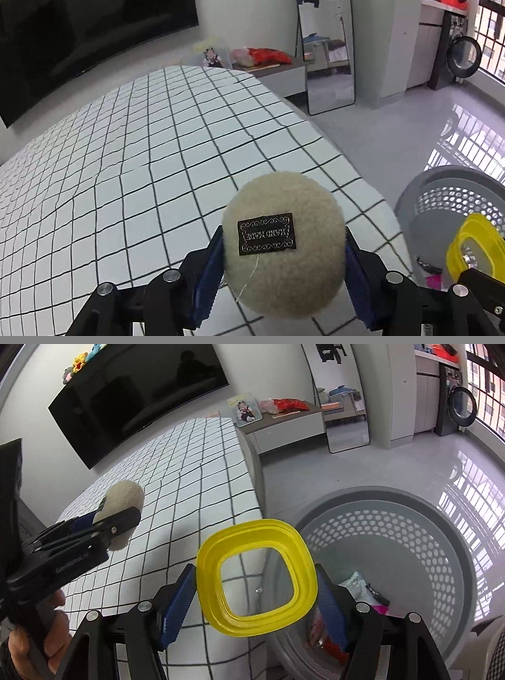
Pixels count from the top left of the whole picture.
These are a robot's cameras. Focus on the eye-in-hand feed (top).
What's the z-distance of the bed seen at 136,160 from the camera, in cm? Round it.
29 cm
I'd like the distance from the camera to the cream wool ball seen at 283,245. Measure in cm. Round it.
9 cm
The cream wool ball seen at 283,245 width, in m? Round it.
0.05 m
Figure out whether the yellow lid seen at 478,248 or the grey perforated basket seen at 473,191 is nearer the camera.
the yellow lid
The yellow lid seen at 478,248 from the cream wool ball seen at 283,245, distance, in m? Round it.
0.18 m
